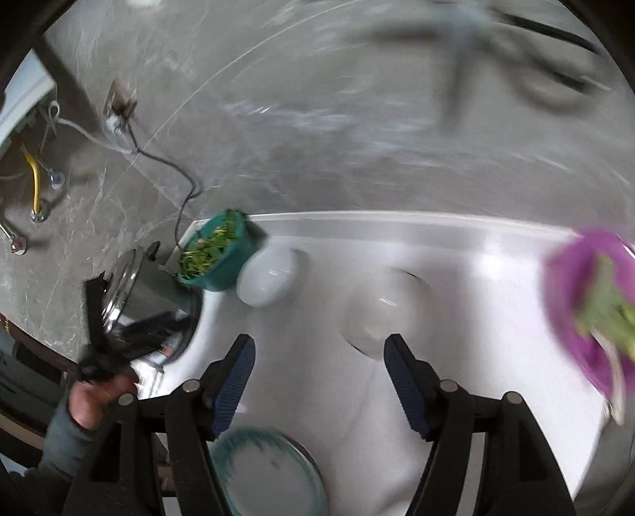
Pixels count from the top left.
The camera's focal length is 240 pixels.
<question>How far does the teal-rimmed plate at (270, 472) lie from the point of view of this shot? Use mm.</question>
<answer>Roughly 263mm from the viewpoint.</answer>
